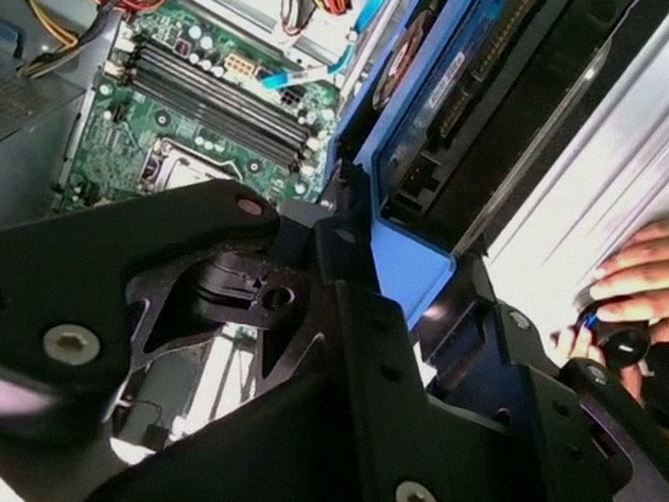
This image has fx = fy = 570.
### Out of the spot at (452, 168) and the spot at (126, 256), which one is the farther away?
spot at (452, 168)

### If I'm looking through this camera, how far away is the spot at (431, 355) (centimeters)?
13.4

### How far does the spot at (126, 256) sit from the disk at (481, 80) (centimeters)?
8.7

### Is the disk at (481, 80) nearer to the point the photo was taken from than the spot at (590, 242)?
Yes.

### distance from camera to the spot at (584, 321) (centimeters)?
49.6

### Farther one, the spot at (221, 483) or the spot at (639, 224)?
spot at (639, 224)

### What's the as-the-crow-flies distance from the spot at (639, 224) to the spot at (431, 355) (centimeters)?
41.8

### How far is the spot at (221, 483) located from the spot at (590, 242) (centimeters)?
48.5

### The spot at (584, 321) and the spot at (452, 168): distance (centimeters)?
41.7

